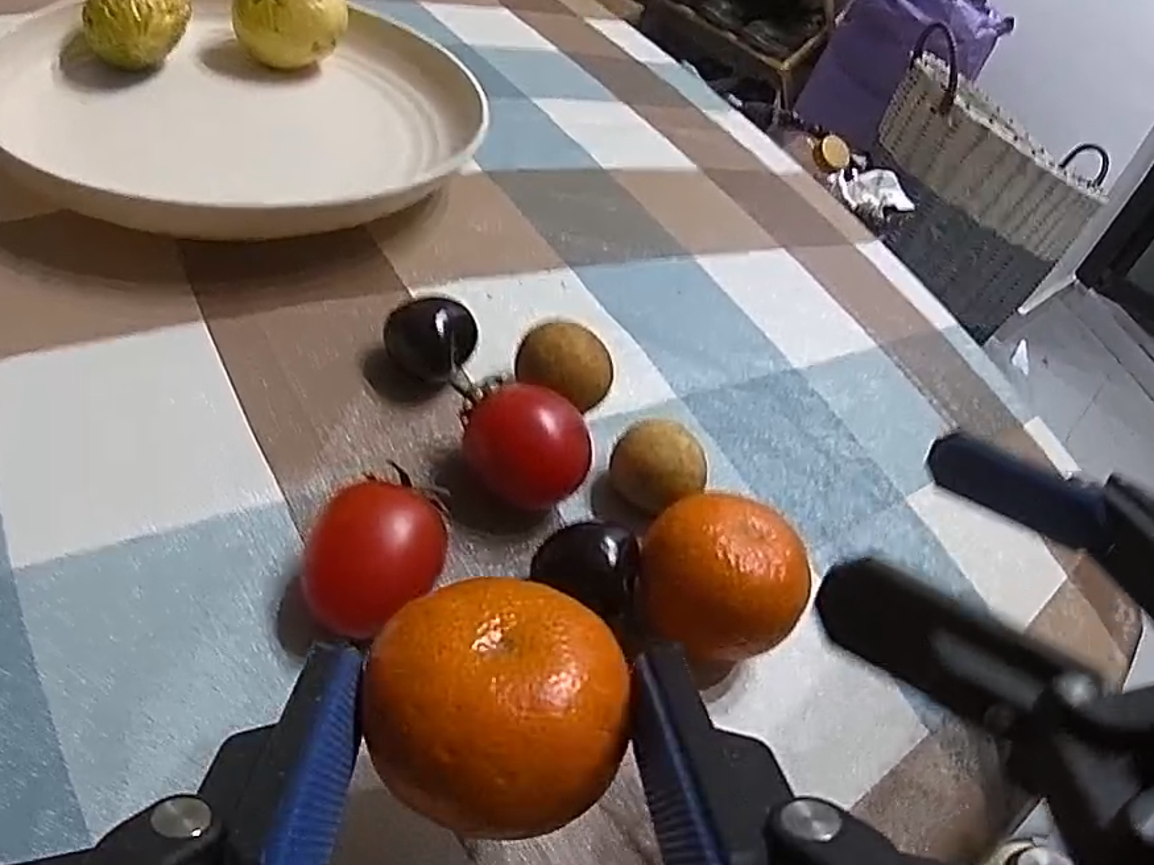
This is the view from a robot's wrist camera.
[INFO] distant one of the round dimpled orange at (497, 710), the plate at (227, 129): the plate
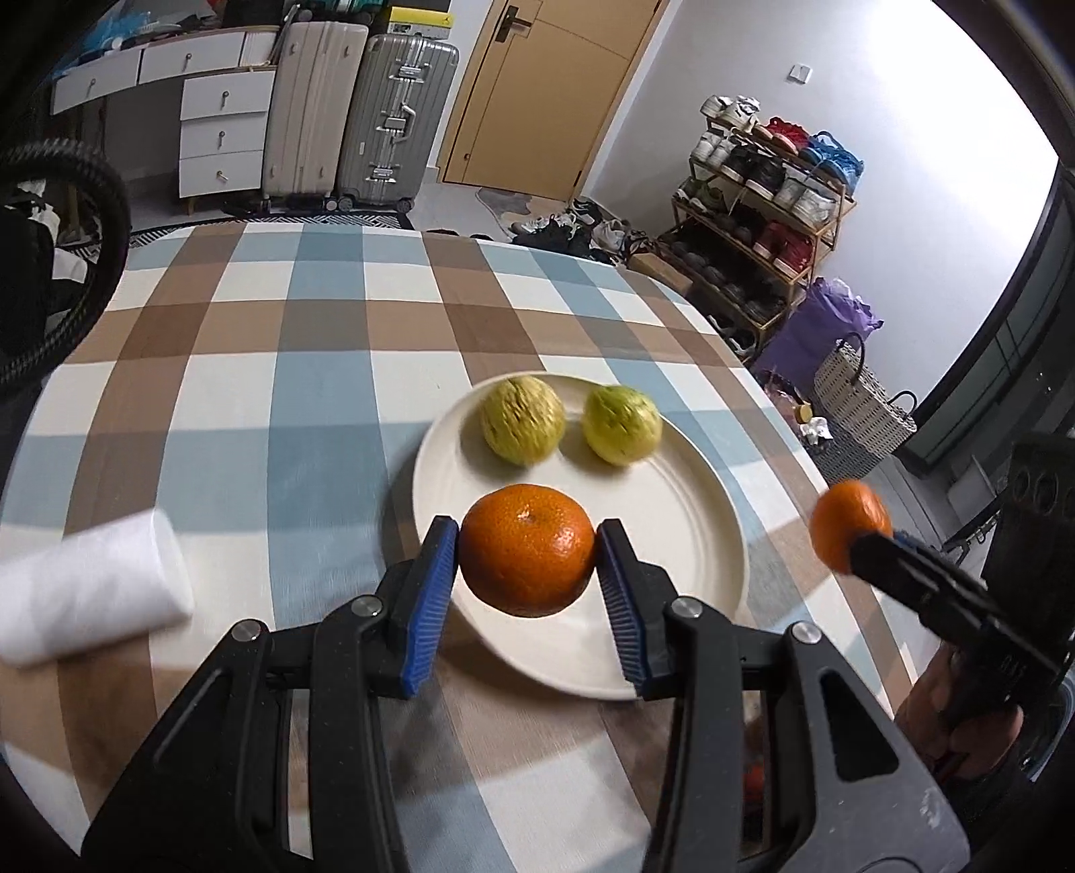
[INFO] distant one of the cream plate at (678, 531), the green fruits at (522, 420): the cream plate
